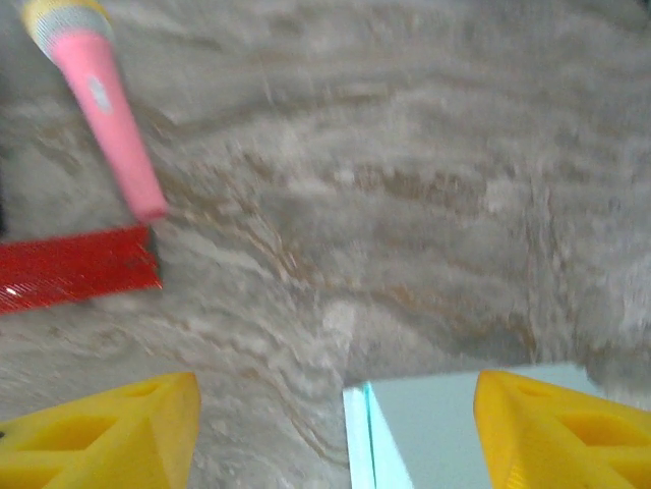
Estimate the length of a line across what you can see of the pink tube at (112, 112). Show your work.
Actual size ~ 13.3 cm
Endpoints: (72, 33), (165, 214)
Size in pixels = sqrt((165 - 72)**2 + (214 - 33)**2) = 203 px
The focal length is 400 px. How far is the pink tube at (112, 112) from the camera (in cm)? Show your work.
Distance = focal length * actual size / size in pixels = 400 * 13.3 / 203 = 26.2 cm
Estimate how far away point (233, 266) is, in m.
0.273
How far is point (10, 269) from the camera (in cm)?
20.7
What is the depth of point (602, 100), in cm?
43.3
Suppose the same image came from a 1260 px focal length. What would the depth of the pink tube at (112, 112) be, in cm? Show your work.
Distance = focal length * actual size / size in pixels = 1260 * 13.3 / 203 = 82.6 cm
